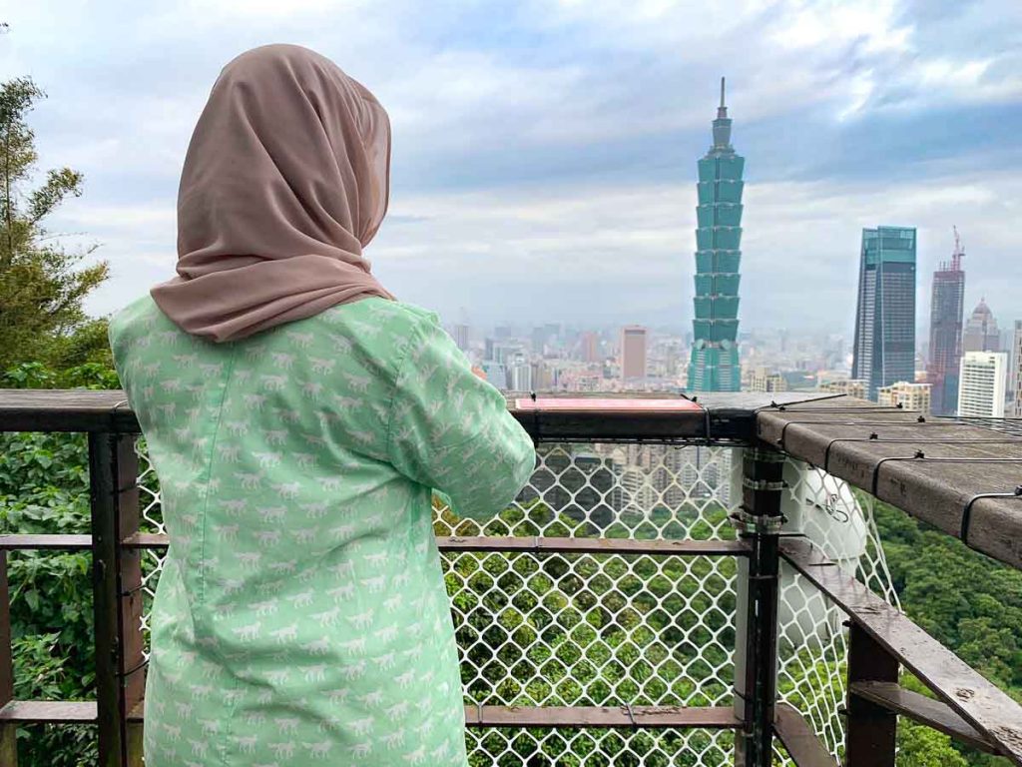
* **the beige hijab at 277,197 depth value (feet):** 5.7
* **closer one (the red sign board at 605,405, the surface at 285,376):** surface at 285,376
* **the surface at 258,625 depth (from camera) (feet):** 5.8
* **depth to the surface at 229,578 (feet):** 5.8
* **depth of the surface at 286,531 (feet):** 5.8
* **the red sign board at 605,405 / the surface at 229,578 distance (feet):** 2.8
